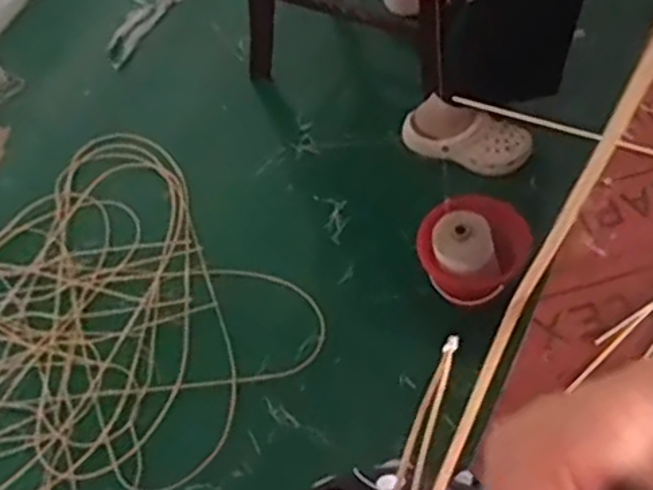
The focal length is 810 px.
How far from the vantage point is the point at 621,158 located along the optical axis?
30.25 inches

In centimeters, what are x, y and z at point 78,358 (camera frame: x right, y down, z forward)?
(-42.9, 20.3, 146.7)

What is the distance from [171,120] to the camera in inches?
74.44

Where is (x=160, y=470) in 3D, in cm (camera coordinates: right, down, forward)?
(-26.8, 37.4, 135.2)

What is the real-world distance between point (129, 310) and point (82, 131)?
1.977ft

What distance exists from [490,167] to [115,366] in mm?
785

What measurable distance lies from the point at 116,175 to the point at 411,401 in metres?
0.779

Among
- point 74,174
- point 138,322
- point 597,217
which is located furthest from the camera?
point 74,174

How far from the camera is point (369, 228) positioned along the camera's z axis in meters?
1.588

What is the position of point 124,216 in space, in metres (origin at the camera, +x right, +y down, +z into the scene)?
(-0.395, -0.055, 1.667)

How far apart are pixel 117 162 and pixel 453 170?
698mm

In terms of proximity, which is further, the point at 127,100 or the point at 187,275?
the point at 127,100

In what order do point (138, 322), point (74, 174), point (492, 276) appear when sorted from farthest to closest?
point (74, 174) > point (138, 322) > point (492, 276)

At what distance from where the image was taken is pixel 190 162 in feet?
6.108

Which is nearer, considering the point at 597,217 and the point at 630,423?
the point at 630,423

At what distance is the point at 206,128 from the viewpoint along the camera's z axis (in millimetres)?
1887

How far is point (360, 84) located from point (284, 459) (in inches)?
40.01

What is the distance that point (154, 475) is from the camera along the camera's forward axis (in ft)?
4.432

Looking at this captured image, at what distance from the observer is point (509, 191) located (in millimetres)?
1546

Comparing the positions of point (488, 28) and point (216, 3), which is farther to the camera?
point (216, 3)

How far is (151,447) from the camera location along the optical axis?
136.6 centimetres

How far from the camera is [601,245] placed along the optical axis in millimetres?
720
